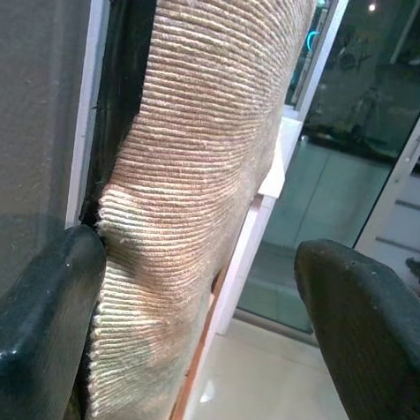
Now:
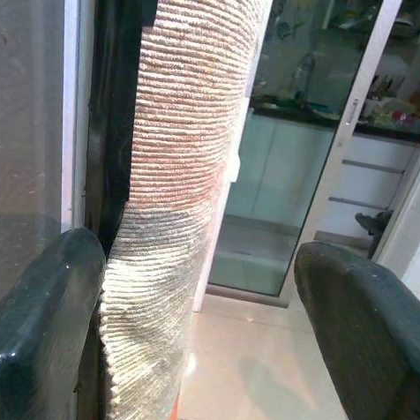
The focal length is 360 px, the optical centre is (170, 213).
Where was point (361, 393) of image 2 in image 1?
on the gripper
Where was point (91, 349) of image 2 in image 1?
hidden
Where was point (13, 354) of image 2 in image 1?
on the gripper
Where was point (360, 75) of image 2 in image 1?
out of view
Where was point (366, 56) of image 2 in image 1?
out of view
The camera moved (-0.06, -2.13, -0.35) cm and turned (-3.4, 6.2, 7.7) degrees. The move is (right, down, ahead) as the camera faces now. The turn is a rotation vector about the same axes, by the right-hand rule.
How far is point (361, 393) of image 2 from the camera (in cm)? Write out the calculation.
In image 1: it moves with the camera, so can't triangulate
Estimated depth ≈ 7.0 cm
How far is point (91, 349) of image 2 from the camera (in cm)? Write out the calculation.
In image 1: hidden, so can't triangulate
Estimated depth ≈ 11.6 cm
